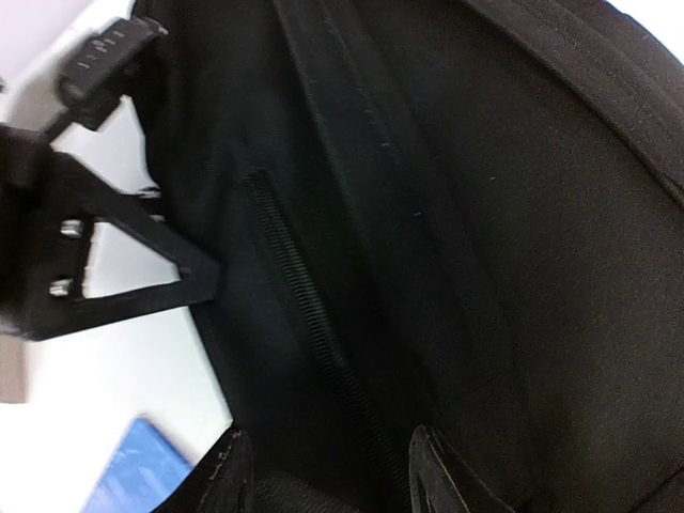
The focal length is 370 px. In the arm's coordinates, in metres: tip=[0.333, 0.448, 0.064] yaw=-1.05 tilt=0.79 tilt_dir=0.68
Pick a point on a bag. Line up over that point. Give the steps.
Bag: at (431, 189)
Where the gripper would land: (354, 426)
Gap right in the image ≈ 0.032 m
Gap up in the image ≈ 0.083 m
Image right, in the arm's axes = (cos(yaw), sin(yaw)) = (cos(-1.05), sin(-1.05)) = (0.498, -0.867)
Image up, in the arm's axes = (-sin(yaw), cos(yaw)) = (0.867, 0.498)
Move = gap right × image right + gap up × image up = 0.032 × (0.498, -0.867) + 0.083 × (0.867, 0.498) = (0.088, 0.014) m
New position = tip + move = (0.333, 0.448) + (0.088, 0.014) = (0.421, 0.462) m
Distance to move = √(0.088² + 0.014²) = 0.089 m
Lined up to begin with (within 0.02 m)? 0.089 ≥ 0.02, so no
